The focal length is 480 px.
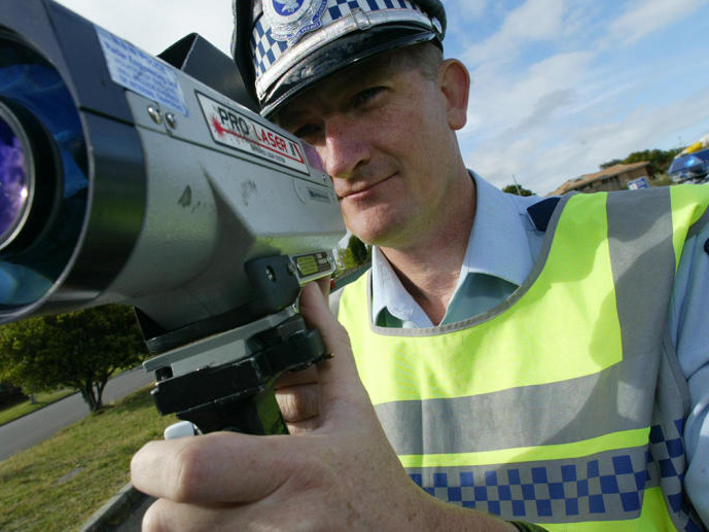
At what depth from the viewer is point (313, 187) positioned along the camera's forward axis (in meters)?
1.30

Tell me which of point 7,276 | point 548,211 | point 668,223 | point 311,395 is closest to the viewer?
point 7,276

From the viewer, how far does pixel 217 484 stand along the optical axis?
1.99 feet

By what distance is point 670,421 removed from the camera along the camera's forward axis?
48.1 inches

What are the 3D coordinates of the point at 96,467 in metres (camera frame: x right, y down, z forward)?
(-4.25, 3.31, 7.71)

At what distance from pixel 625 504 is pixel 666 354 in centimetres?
38

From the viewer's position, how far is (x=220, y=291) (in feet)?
3.08

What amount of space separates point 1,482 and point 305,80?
10509 millimetres

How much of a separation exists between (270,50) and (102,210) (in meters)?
1.05

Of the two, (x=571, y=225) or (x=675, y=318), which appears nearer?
(x=675, y=318)

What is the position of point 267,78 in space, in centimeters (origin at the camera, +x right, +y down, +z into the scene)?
(-27, -58, 147)

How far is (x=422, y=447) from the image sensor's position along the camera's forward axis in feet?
4.79

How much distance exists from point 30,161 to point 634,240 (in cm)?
141

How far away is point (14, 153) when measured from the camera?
66cm

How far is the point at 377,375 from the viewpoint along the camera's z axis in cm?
162

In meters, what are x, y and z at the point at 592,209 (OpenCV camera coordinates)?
(0.73, -0.17, 1.51)

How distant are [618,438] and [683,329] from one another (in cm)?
32

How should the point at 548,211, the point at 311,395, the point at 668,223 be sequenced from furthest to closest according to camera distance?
the point at 548,211
the point at 668,223
the point at 311,395

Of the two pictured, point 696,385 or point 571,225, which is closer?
point 696,385

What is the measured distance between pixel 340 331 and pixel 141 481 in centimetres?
48

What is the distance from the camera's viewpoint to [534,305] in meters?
1.42

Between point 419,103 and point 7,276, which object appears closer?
point 7,276

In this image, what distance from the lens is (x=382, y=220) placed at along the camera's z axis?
1.51 meters
